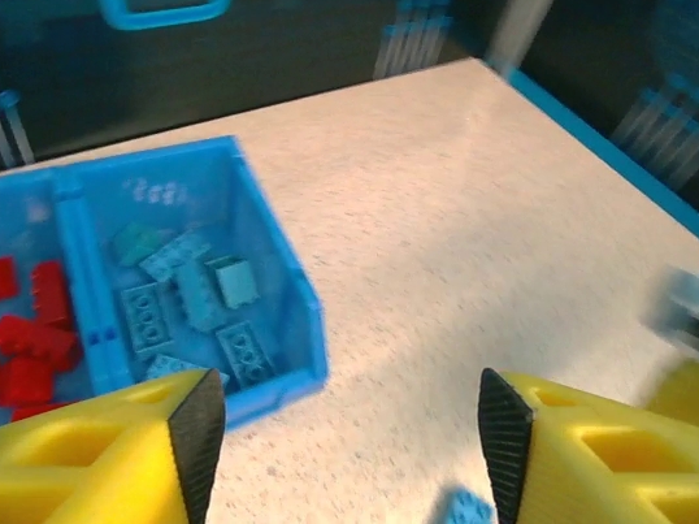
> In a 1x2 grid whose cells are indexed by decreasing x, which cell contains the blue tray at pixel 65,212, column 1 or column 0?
column 1
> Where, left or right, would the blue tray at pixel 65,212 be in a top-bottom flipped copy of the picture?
left
